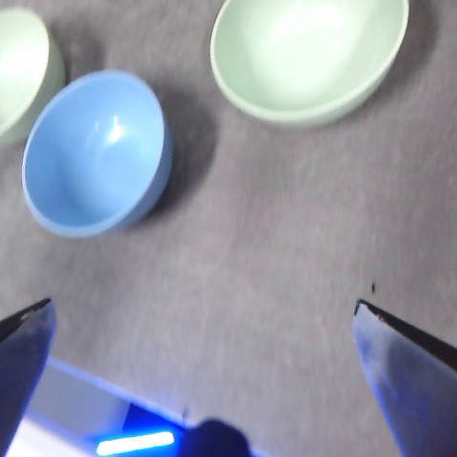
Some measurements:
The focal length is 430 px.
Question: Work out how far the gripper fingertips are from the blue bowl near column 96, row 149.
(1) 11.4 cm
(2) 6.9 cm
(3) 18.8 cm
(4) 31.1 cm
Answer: 4

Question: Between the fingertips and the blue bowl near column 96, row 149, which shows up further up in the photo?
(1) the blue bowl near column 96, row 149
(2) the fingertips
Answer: 1

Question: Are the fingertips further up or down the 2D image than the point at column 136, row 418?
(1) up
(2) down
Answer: 1

